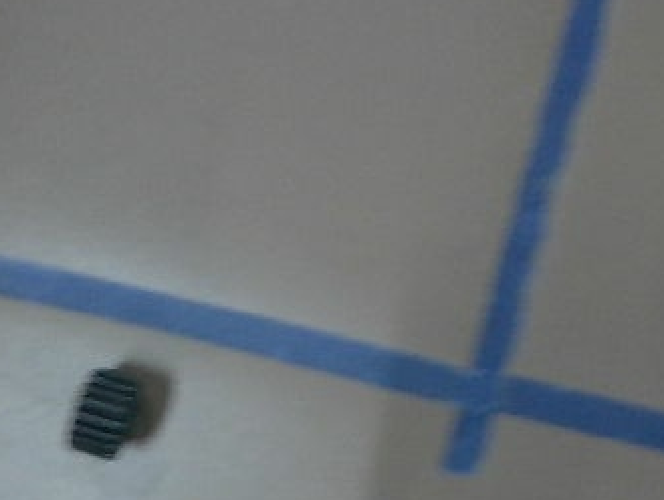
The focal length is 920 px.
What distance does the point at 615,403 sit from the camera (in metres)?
0.231

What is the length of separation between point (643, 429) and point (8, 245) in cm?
17.0

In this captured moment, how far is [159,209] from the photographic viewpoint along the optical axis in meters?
0.240

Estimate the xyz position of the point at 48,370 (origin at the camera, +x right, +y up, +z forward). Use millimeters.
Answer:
(-75, -31, 239)

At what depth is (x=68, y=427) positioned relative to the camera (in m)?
0.237

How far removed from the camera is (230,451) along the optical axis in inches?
9.26

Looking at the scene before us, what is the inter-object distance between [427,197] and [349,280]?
29 millimetres

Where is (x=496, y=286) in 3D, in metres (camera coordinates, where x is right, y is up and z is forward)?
(0.041, -0.009, 0.234)

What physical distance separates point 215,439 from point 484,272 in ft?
0.267

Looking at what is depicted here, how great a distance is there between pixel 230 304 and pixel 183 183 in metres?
0.034

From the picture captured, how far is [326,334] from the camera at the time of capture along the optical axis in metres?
0.236

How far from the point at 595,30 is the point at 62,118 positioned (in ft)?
0.449

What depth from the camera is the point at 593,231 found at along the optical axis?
233 mm

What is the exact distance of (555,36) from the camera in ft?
0.776

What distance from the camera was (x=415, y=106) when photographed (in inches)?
9.36

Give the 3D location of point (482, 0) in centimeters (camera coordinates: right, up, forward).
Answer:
(3.7, 6.2, 23.8)

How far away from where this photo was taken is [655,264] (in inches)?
9.14
